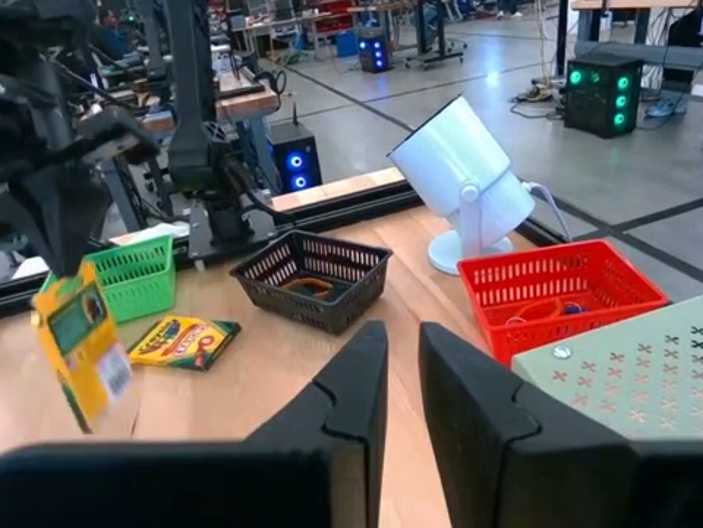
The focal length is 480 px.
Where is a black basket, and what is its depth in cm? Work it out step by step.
Pixel: (303, 255)
Endpoints: (242, 263), (379, 296)
Span in pixels = √((379 - 242)² + (296 - 263)²) = 141 px
Actual span ≈ 16.4 cm
Distance from the camera = focal length × actual span / span in pixels = 480 × 16.4 / 141 = 55.8 cm
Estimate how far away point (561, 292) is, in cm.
49.4
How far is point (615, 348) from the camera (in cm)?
23.5
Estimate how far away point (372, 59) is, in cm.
570.0
